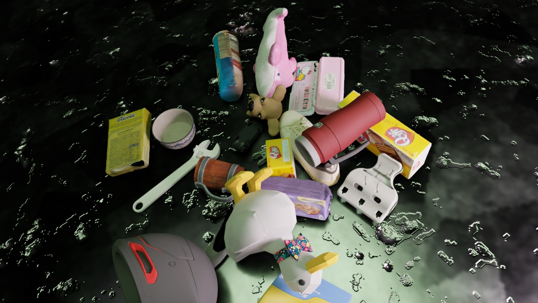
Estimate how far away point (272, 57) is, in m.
1.043
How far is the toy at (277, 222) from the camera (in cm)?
78.6
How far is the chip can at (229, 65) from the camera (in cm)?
115.3
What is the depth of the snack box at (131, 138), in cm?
105.6
